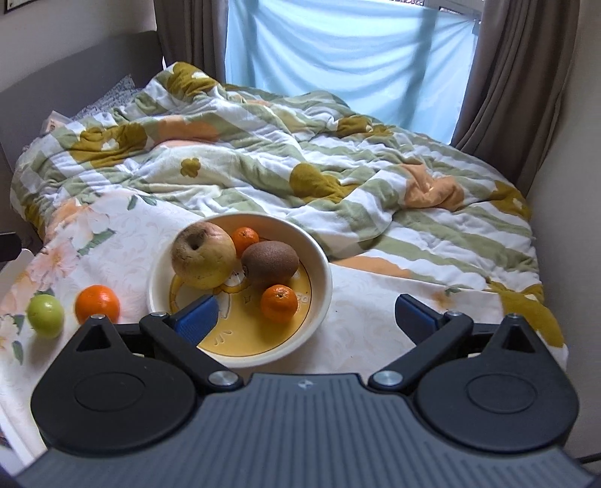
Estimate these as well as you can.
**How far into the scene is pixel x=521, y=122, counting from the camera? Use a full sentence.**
The z-distance from the camera to pixel x=521, y=122 is 87.8 cm.

